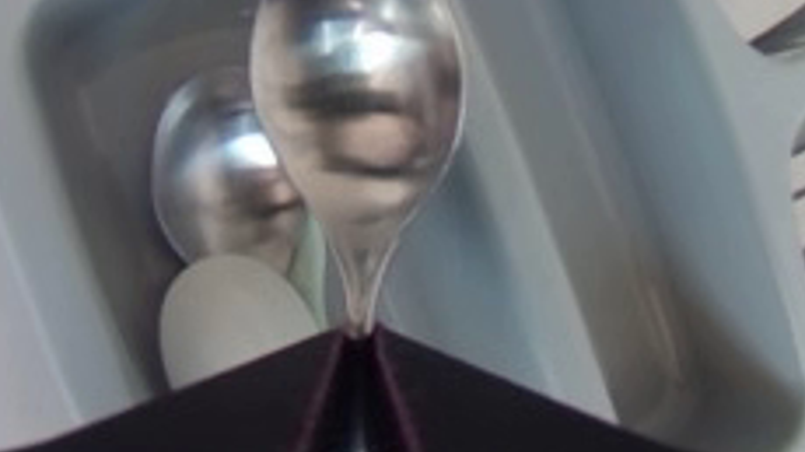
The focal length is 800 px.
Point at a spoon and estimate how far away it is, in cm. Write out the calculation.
Location: (355, 40)
Edges: (281, 160), (460, 89)
Apparent span = √((460 − 281)² + (160 − 89)²) = 193 px
Physical span ≈ 2.3 cm
Distance = focal length × physical span / apparent span = 800 × 2.3 / 193 = 9.5 cm
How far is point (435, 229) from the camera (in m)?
0.130
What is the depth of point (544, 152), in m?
0.151
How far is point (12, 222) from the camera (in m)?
0.106
